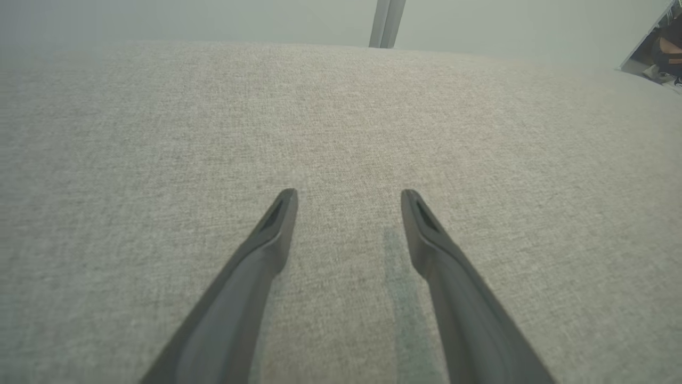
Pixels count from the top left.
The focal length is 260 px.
Locate the thin post and estimate the distance from the camera (m). (388, 22), 0.583 metres
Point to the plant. Plant not visible.
Depth to pixel (465, 185), please. 0.142 metres.
